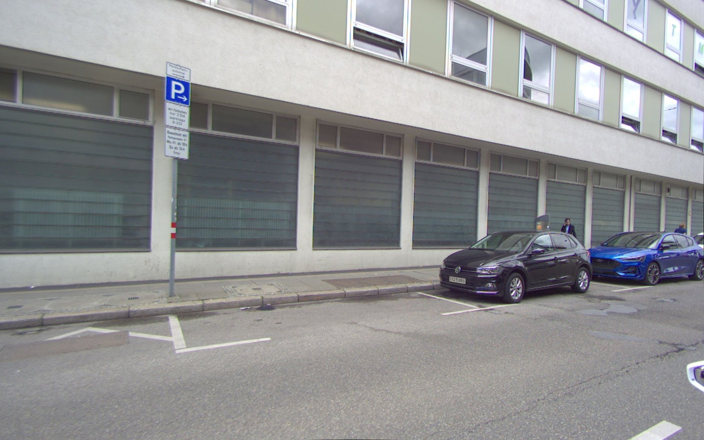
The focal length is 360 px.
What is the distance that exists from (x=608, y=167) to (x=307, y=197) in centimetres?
1499

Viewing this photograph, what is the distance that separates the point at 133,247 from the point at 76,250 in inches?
38.4

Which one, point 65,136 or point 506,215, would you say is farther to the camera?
point 506,215

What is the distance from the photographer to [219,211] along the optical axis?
28.5 feet

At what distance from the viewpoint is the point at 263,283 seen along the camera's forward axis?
7613mm

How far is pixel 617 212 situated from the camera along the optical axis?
1773cm

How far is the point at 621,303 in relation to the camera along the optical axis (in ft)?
23.4

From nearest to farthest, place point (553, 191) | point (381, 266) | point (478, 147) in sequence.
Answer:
point (381, 266)
point (478, 147)
point (553, 191)

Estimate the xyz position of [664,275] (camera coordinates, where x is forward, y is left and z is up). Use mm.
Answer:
(11237, -9639, -1581)

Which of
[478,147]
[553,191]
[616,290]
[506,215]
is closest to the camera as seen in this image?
[616,290]

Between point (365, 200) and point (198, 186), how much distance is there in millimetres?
4574

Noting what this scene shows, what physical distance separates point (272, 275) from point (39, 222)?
466 centimetres

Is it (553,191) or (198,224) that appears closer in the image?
(198,224)

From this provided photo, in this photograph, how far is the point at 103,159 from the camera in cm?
752

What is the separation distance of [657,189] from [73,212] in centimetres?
2552

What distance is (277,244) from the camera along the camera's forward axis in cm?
935

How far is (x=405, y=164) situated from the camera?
36.9 feet

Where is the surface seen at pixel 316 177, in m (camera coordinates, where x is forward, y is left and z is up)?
(9.83, 1.03, 1.19)

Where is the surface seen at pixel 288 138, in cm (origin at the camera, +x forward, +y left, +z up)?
(965, 178, 218)

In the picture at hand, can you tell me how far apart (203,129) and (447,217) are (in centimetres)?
805

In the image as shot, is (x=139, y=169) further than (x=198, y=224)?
No

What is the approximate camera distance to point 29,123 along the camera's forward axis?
22.7 ft

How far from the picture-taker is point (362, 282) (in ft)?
26.9
